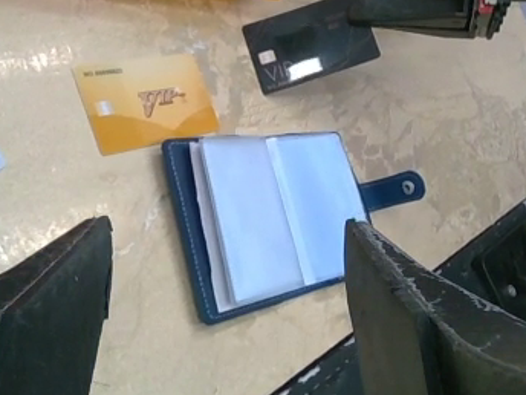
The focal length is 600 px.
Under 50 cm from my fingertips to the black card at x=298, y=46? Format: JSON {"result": true}
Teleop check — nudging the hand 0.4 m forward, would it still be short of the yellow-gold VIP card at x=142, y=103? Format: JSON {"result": false}
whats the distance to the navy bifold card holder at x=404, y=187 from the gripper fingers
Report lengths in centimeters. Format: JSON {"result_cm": 28.9}
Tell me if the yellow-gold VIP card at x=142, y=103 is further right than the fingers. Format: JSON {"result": false}
